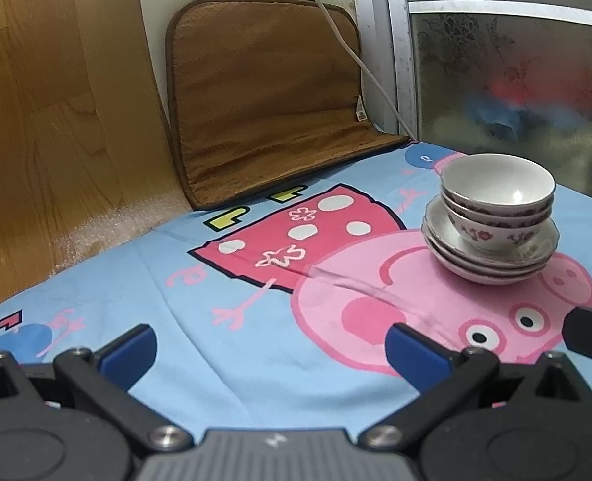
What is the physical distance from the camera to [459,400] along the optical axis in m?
0.07

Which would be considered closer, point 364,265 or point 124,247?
point 364,265

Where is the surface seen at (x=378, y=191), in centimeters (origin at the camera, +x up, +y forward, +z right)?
(5.8, 42.5, 9.9)

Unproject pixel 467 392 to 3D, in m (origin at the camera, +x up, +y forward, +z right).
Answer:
(-0.035, 0.073, 0.040)

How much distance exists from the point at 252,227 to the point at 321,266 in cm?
12.0

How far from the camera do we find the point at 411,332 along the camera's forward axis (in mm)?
133

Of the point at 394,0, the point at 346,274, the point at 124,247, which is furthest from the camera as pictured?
the point at 394,0

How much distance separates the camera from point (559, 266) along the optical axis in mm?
261

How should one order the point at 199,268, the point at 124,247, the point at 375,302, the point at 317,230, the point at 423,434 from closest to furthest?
the point at 423,434 → the point at 375,302 → the point at 199,268 → the point at 317,230 → the point at 124,247

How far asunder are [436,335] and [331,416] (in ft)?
0.30

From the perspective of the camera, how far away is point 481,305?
24.0cm

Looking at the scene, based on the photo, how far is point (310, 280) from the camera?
0.29 m

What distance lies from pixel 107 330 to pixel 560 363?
0.30 metres

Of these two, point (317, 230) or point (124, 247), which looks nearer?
point (317, 230)

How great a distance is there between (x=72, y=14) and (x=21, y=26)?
0.07 metres

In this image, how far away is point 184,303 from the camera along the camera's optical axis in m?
0.29

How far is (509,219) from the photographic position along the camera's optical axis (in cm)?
21.4

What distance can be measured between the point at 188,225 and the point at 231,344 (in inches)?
8.88

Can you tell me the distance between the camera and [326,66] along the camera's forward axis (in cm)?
58.4

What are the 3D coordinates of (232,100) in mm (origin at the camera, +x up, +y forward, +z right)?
(205, 499, -91)

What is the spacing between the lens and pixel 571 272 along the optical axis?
0.832ft

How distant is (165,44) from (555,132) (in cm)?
61.9

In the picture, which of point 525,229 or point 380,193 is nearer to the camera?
point 525,229
